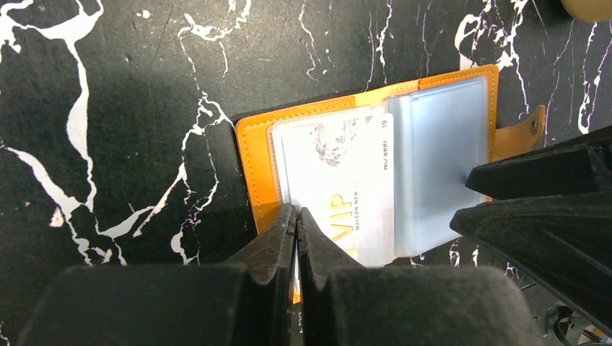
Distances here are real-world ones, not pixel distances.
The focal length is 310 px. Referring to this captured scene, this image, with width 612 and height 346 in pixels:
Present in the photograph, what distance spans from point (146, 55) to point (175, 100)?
0.019 m

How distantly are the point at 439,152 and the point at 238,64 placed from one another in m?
0.117

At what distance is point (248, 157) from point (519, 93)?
0.187 m

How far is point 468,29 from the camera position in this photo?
173 millimetres

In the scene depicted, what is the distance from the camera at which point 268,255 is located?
87mm

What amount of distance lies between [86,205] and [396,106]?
0.144m

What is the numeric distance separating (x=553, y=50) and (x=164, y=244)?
26.6 centimetres

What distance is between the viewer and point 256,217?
0.147m

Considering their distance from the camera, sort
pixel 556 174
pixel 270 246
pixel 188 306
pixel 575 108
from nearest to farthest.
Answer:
pixel 188 306, pixel 270 246, pixel 556 174, pixel 575 108

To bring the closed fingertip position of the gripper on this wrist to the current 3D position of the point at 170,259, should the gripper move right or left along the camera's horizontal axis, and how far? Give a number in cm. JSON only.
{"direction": "left", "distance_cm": 5.6}

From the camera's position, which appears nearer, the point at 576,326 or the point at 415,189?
the point at 415,189

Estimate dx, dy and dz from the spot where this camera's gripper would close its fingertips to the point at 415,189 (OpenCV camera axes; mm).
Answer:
(66, -10, 23)

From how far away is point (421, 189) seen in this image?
174mm

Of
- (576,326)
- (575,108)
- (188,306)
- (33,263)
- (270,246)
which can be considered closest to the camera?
(188,306)

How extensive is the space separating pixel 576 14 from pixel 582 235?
0.156 meters

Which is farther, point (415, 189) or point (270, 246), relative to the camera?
point (415, 189)

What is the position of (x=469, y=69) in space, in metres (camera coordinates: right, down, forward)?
(0.097, -0.061, 0.178)

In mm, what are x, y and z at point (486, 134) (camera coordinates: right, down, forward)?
(114, -25, 189)

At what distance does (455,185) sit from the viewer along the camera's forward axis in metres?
0.185

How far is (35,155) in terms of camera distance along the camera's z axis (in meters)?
0.109

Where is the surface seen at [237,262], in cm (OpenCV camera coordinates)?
(-1.6, 2.3, 8.2)

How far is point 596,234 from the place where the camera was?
11.7 centimetres

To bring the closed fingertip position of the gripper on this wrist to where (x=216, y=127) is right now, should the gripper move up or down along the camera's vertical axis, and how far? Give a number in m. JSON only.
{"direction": "up", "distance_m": 0.038}

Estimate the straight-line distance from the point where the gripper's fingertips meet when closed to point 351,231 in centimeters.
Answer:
3.5

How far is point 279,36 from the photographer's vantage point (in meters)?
0.133

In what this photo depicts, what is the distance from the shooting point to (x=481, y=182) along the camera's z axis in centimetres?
17.9

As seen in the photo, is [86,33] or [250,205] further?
[250,205]
